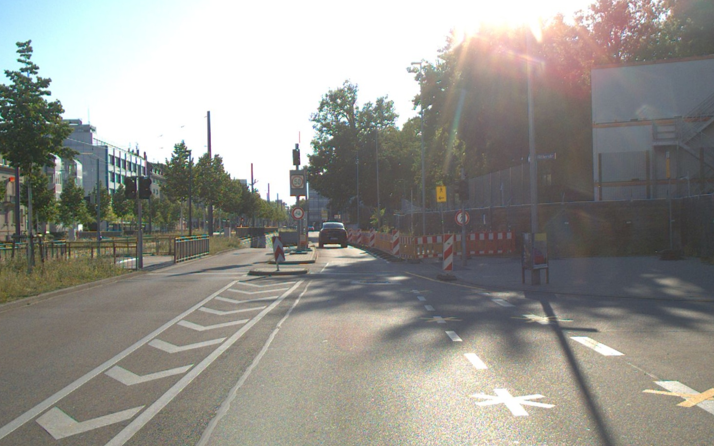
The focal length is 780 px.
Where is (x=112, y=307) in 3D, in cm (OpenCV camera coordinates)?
(-462, 152, 1510)

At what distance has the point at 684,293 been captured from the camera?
56.7 ft

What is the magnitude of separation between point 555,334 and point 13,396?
671cm

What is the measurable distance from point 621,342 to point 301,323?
4.94m

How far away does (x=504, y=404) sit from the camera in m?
6.57

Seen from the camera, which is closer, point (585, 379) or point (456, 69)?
point (585, 379)

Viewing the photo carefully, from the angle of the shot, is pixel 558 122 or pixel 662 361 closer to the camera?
pixel 662 361

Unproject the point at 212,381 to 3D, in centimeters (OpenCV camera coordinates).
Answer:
(-141, 148, 774)

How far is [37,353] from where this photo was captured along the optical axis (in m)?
9.81

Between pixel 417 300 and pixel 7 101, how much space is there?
13.5 m

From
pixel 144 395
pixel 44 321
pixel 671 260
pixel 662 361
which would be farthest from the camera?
pixel 671 260

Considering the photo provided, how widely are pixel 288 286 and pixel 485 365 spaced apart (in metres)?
11.9

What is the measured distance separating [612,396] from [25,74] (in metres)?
20.4

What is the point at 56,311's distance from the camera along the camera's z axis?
14646mm

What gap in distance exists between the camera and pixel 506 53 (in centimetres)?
5702

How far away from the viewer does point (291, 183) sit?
37904 millimetres

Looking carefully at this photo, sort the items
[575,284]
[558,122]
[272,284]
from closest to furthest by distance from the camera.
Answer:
[575,284], [272,284], [558,122]

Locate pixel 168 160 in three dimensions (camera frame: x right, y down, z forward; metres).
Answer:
(-10.37, -3.29, 43.59)

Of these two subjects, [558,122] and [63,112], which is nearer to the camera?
[63,112]

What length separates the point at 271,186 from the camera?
3804 cm

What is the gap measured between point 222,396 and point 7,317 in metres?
7.81

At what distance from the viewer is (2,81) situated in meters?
22.2

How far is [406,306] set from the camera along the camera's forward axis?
14962 millimetres
